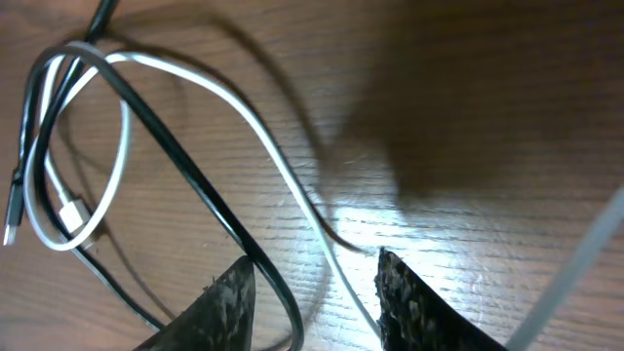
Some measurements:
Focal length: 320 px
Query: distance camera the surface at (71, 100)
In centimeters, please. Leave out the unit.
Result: 15.6
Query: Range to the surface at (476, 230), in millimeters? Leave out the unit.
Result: 108
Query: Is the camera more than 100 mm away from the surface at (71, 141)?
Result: Yes
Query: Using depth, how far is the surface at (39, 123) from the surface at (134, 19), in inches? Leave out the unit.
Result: 3.4
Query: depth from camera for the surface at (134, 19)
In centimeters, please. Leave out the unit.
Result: 13.0
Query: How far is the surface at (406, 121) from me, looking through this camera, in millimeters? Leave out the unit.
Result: 106
